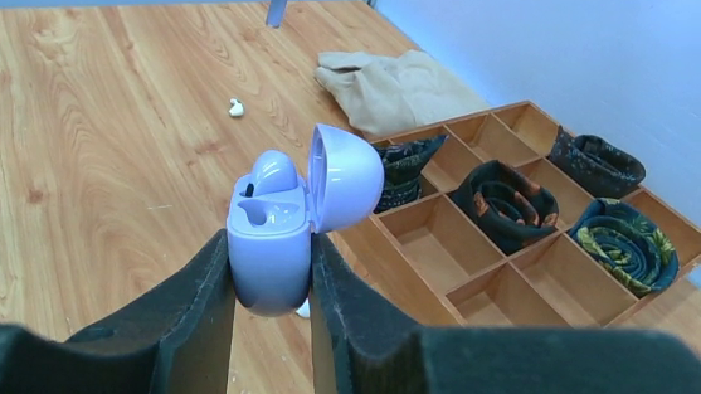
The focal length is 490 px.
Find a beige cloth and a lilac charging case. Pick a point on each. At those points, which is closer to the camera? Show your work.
Beige cloth: at (389, 95), depth ~ 55.9 cm
Lilac charging case: at (271, 225), depth ~ 11.4 cm
Comparison: 11.4 < 55.9
Answer: lilac charging case
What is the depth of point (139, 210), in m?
0.431
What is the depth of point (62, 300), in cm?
35.5
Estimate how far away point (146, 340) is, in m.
0.069
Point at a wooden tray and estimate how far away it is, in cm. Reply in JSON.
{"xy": [422, 252], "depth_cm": 46.3}
